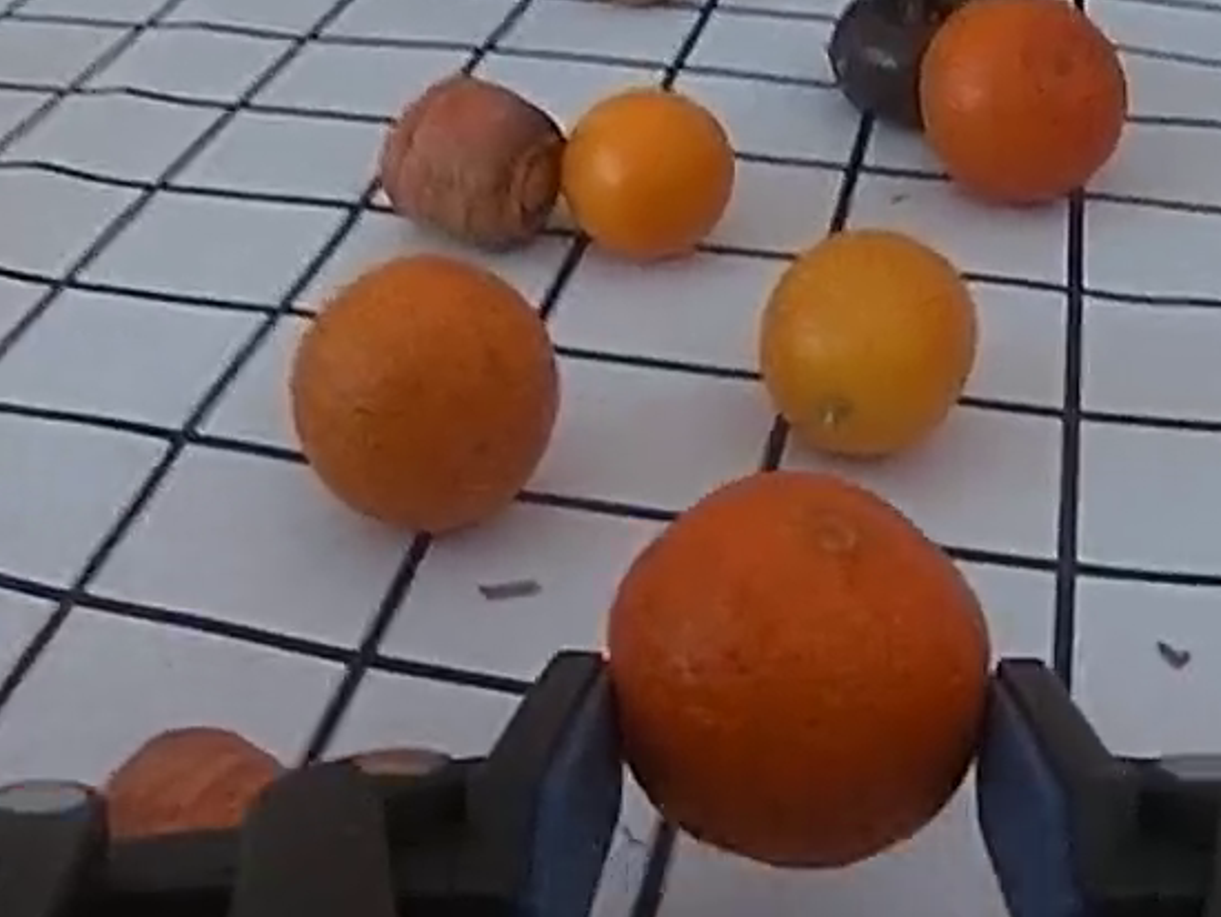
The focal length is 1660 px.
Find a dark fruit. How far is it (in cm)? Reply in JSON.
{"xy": [897, 14], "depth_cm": 36.7}
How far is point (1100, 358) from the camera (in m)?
0.298
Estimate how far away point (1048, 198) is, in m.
0.339
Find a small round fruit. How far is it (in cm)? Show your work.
Pixel: (798, 656)
Endpoints: (659, 537), (936, 814)
Span in pixels = sqrt((936 - 659)^2 + (814 - 537)^2) = 392 px
Physical span ≈ 3.3 cm
Distance from the camera = focal length * physical span / span in pixels = 1660 * 3.3 / 392 = 14.0 cm
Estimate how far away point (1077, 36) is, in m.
0.331
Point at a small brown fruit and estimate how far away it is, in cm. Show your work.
Pixel: (465, 165)
Endpoints: (392, 128), (557, 194)
Span in pixels = sqrt((557 - 392)^2 + (194 - 128)^2) = 178 px
Physical span ≈ 3.5 cm
Distance from the camera = focal length * physical span / span in pixels = 1660 * 3.5 / 178 = 32.6 cm
